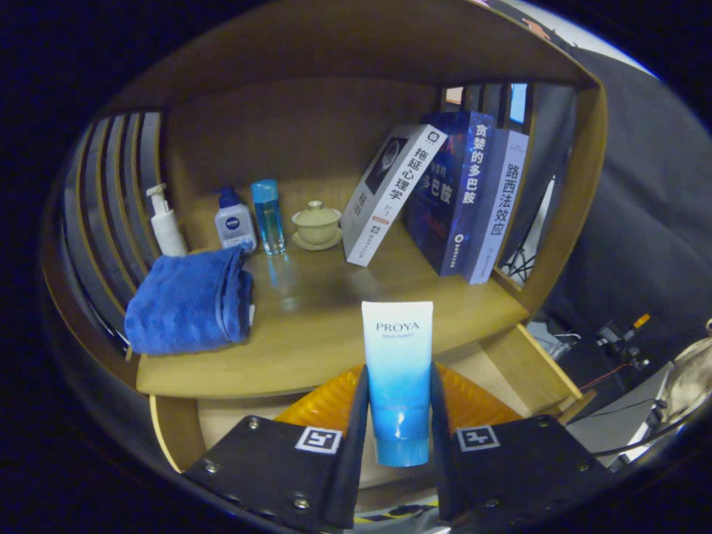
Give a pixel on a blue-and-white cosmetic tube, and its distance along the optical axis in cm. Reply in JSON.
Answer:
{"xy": [397, 370], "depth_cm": 12.5}

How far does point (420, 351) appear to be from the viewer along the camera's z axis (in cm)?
12.6

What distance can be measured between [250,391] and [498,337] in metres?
0.331

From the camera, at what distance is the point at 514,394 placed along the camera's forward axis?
0.254m

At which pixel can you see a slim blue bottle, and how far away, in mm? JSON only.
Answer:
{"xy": [269, 216], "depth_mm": 362}

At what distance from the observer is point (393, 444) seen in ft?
0.351

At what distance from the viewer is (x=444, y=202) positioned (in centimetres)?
29.7

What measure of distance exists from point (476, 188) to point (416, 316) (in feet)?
0.732

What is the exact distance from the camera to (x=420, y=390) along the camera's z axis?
12.0 centimetres

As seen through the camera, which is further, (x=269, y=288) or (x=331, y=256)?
(x=331, y=256)

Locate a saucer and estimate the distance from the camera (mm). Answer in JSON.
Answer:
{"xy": [311, 247], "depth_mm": 389}

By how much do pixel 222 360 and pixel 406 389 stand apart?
20.4 cm

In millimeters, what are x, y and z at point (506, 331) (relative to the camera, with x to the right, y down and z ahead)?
(206, 103, 280)

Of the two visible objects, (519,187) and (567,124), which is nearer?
(519,187)

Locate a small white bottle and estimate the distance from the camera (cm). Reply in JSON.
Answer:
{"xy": [234, 220], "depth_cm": 35.9}

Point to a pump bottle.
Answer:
(165,223)

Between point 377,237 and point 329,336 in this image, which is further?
point 377,237

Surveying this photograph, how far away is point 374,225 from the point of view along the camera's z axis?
32.3 centimetres

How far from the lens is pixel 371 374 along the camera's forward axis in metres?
0.128

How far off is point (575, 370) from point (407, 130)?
44.01 inches

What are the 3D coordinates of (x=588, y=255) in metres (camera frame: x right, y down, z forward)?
(0.963, -0.074, 0.672)

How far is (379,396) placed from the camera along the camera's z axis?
0.122 metres

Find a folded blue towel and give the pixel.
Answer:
(190, 300)
